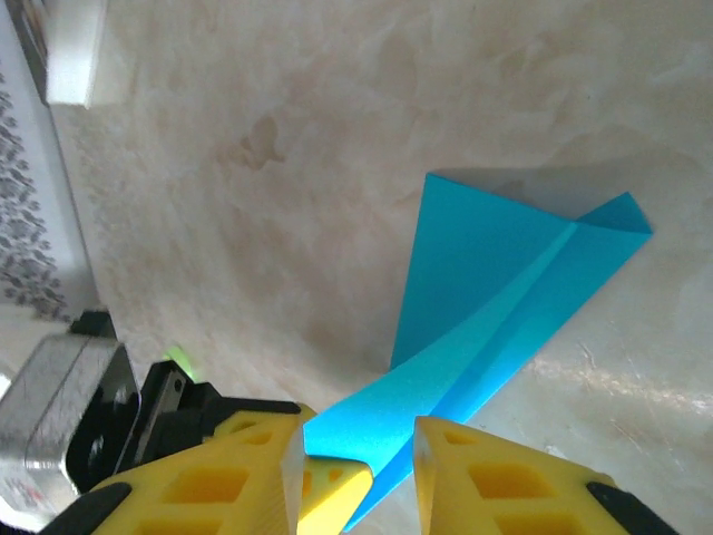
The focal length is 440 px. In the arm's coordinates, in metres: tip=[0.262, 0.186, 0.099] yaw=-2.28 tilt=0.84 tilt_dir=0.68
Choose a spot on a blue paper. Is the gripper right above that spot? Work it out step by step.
Blue paper: pixel (504, 270)
Spot straight below the gripper: (544, 321)
Offset right in the image ≈ -0.018 m
Offset up in the image ≈ 0.013 m
Image right, in the arm's axes = (cos(yaw), sin(yaw)) = (cos(-2.28), sin(-2.28)) = (-0.651, -0.759)
Image up, in the arm's axes = (-sin(yaw), cos(yaw)) = (0.759, -0.651)
Move = offset right · image right + offset up · image up = -0.018 · (-0.651, -0.759) + 0.013 · (0.759, -0.651) = (0.022, 0.005) m
Target = tip + move = (0.262, 0.186) + (0.022, 0.005) = (0.284, 0.191) m
Length of the move = √(0.022² + 0.005²) = 0.023 m
Lined up (within 0.02 m)? 0.023 ≥ 0.02, so no
